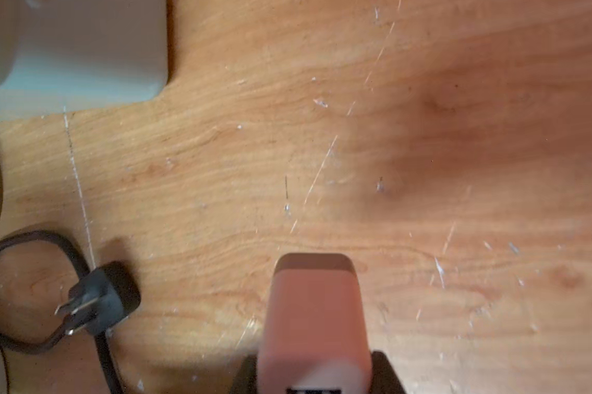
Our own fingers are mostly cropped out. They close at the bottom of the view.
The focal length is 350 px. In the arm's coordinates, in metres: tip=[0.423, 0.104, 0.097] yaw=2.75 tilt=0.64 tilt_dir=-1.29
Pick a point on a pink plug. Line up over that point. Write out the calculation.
Pink plug: at (313, 317)
Spot straight below the gripper: (315, 372)
Offset right in the image: about 0.006 m
Offset up in the image: about 0.020 m
Image right, in the arm's axes = (cos(yaw), sin(yaw)) = (cos(2.75), sin(2.75)) = (-0.924, 0.382)
Image up, in the arm's axes = (-sin(yaw), cos(yaw)) = (-0.382, -0.924)
Move = offset right * image right + offset up * image up = 0.006 * (-0.924, 0.382) + 0.020 * (-0.382, -0.924) = (-0.013, -0.016) m
New position = tip + move = (0.423, 0.104) + (-0.013, -0.016) = (0.410, 0.088) m
Length of the move = sqrt((-0.013)^2 + (-0.016)^2) = 0.021 m
Lined up before the move (within 0.02 m)? 0.021 >= 0.02, so no
